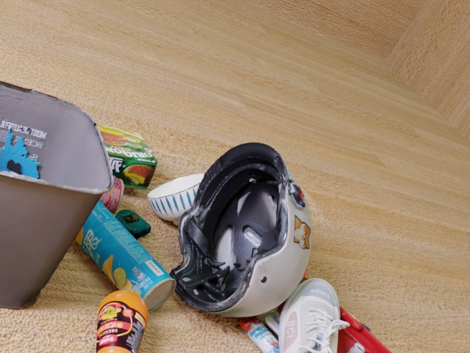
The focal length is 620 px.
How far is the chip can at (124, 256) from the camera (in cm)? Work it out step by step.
Opposite edges: (86, 219), (163, 302)
True size across the view: about 16.5 cm
Size in pixels = sqrt((163 - 86)^2 + (302 - 219)^2) = 113 px
Depth = focal length * true size / size in pixels = 620 * 16.5 / 113 = 90.5 cm
